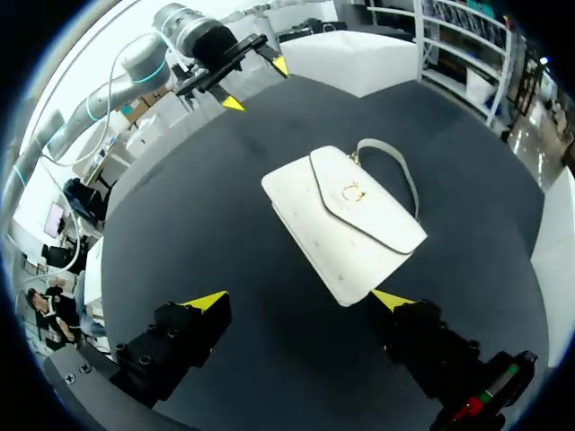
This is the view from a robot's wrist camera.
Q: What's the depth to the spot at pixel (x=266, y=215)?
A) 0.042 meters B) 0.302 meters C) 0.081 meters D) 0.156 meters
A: B)
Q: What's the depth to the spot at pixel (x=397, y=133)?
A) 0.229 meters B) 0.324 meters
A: B)
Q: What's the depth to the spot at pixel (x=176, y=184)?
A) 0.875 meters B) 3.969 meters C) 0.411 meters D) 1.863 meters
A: C)
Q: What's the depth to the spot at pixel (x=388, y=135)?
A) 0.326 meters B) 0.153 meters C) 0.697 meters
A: A)
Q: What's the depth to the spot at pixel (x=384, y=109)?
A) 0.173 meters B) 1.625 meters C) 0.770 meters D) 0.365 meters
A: D)
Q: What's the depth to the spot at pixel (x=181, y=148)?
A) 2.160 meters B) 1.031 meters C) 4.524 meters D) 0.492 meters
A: D)
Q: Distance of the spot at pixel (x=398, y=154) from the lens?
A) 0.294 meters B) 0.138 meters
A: A)
